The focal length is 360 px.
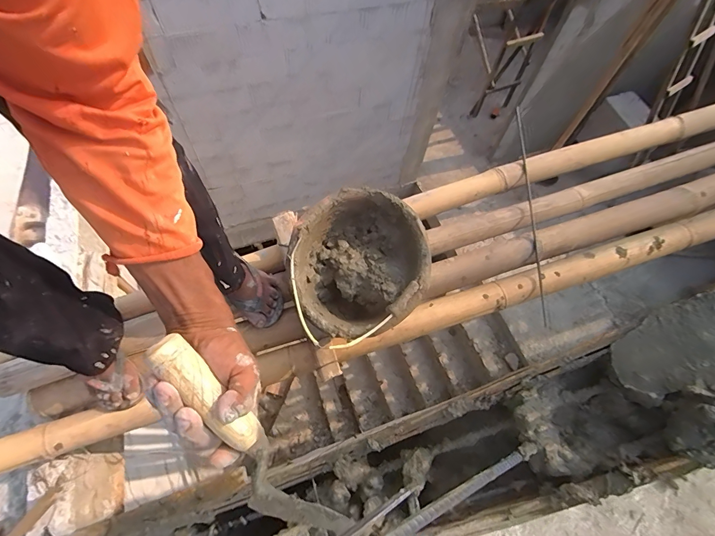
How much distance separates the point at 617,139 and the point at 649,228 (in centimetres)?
28.5

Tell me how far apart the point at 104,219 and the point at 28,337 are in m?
0.397

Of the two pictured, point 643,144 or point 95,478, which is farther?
point 643,144

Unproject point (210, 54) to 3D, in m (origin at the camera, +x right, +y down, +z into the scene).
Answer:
(-0.909, -1.324, 2.237)

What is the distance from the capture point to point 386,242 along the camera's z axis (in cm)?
78.8

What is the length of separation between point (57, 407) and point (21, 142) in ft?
3.797

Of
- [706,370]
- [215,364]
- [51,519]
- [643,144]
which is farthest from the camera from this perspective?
[643,144]

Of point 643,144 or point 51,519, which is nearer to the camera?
point 51,519

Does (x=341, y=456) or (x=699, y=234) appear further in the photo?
(x=699, y=234)

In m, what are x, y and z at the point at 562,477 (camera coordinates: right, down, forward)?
(0.216, 0.221, 0.381)

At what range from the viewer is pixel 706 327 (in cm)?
35.1

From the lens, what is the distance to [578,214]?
3.333ft

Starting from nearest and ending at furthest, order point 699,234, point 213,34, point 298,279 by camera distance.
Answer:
point 298,279 → point 699,234 → point 213,34

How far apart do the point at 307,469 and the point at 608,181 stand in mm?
1096

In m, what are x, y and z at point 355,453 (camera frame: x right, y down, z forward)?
(-0.003, 0.239, 0.466)

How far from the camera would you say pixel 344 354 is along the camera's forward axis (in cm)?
86.4

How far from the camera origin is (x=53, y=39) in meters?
0.209

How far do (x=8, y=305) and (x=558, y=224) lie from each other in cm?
116.8

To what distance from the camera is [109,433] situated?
788 mm

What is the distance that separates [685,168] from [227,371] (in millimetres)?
1410

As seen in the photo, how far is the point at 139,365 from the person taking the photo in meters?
0.813

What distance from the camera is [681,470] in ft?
1.105

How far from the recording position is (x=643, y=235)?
994 millimetres
